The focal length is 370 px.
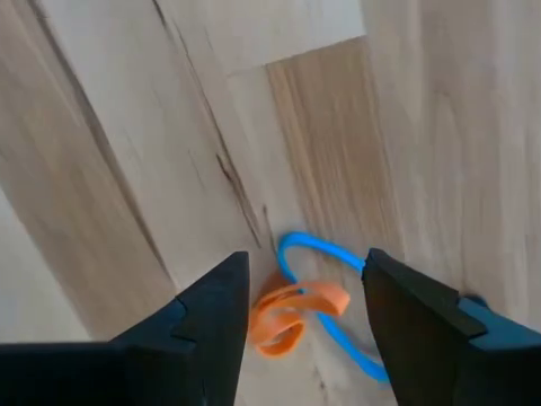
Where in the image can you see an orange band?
[286, 318]

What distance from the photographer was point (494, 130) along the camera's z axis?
11.6cm

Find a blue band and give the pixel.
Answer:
(333, 328)

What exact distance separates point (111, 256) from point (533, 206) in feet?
0.501

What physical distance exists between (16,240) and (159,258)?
0.174ft

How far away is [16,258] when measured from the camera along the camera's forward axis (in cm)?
13.8

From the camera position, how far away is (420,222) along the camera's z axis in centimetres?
12.8

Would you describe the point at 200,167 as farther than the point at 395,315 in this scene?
Yes

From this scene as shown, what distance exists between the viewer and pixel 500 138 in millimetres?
117

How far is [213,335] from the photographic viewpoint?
64mm

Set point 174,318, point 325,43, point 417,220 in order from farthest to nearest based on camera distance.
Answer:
point 417,220
point 325,43
point 174,318

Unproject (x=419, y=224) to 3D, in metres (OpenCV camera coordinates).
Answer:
(0.053, 0.008, 0.129)

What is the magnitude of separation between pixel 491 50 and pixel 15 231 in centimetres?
17.1

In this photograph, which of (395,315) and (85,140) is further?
(85,140)

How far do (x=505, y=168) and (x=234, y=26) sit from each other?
9.8 cm

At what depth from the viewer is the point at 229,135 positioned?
11.9 centimetres

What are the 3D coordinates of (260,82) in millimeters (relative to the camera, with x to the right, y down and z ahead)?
(-3, -37, 112)

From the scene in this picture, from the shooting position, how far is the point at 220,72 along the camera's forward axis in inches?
4.39

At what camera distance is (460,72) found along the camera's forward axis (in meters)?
0.109
